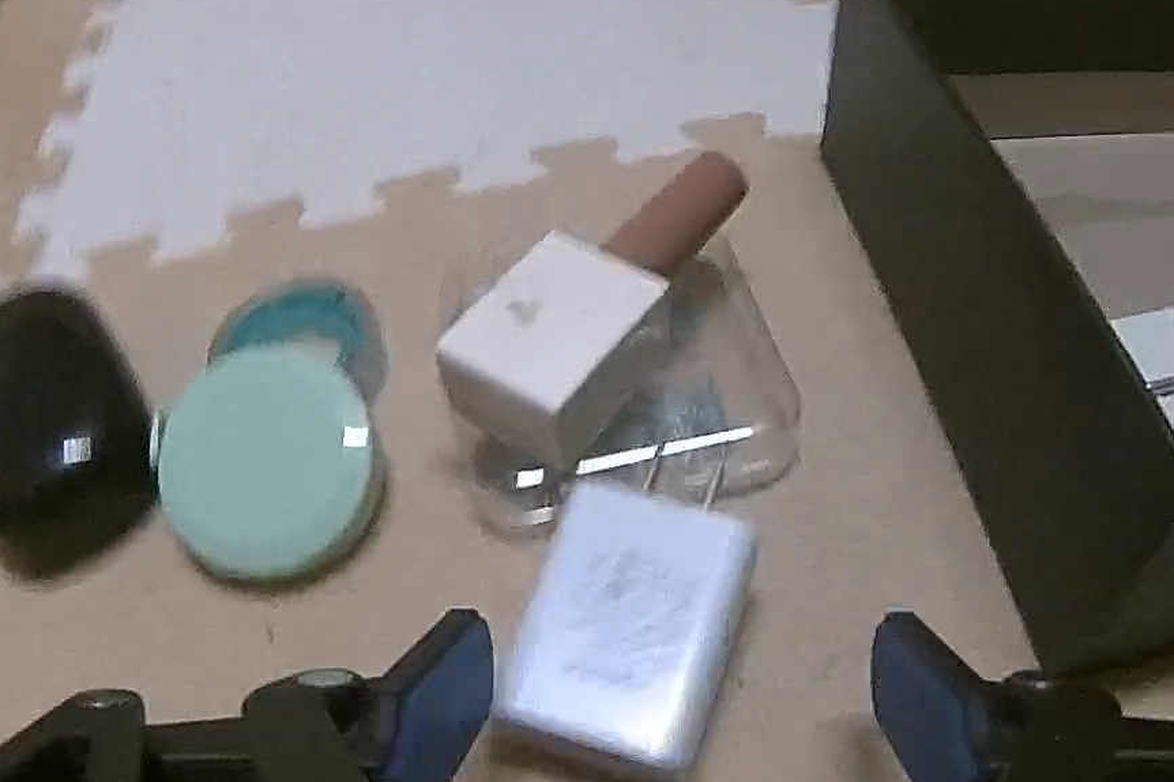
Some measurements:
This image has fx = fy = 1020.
What's the minimum gripper opening that fits around the white charger (mm)? 35
How far does the black box lie from the point of view of this shot (mm)? 179
how far away is the white charger from the camera in this shot
Report lengths in mm. 164
